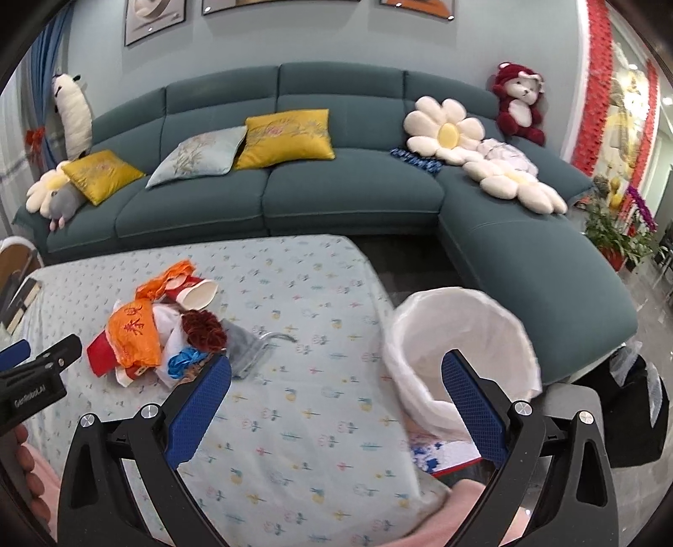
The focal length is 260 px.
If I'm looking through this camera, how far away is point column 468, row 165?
Roughly 94.4 cm.

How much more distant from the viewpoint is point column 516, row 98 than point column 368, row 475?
Roughly 86.8 cm.

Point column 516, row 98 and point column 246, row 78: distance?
Roughly 171.8 cm.

